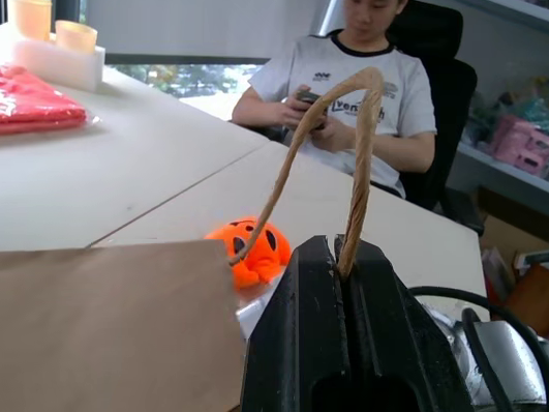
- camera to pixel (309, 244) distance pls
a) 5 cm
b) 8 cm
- b)
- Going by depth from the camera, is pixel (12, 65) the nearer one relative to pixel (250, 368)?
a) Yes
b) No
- b)
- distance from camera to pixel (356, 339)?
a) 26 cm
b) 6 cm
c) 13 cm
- b)
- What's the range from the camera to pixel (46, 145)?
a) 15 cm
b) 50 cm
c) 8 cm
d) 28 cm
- b)
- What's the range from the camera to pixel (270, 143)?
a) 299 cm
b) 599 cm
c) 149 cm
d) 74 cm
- d)
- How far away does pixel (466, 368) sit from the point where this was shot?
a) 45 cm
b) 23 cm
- b)
